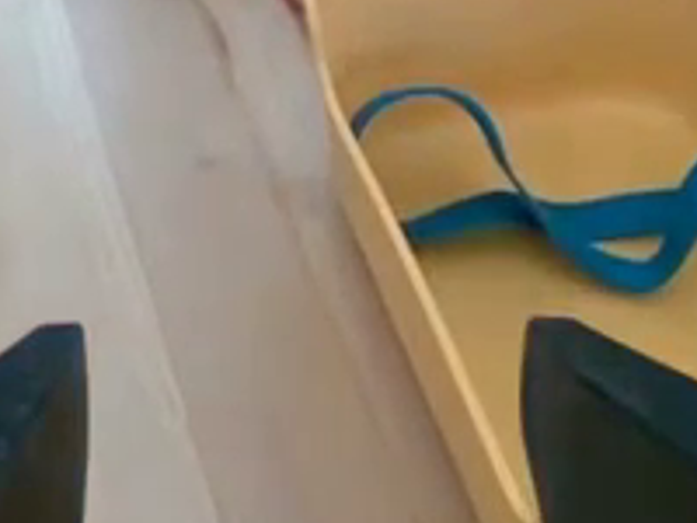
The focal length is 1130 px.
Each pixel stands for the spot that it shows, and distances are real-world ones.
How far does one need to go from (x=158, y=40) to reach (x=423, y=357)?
171 mm

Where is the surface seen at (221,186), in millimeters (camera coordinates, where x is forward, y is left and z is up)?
(353, 41, 24)

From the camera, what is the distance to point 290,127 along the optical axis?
1.216ft

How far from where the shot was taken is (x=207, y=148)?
14.25 inches

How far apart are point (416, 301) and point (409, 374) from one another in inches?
1.86

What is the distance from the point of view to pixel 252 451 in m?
0.296

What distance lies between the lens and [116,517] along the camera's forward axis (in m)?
0.281

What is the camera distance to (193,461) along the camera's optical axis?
0.292 metres

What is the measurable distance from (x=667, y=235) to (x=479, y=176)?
0.189 ft

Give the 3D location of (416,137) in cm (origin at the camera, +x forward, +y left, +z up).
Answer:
(36.2, -2.0, 3.9)

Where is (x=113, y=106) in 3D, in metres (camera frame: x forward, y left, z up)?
(0.370, 0.079, 0.052)

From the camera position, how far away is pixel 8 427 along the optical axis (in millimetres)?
79

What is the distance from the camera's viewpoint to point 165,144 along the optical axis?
0.362 meters

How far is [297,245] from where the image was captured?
0.340 meters

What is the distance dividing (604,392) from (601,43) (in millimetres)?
291

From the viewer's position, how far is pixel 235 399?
305 millimetres
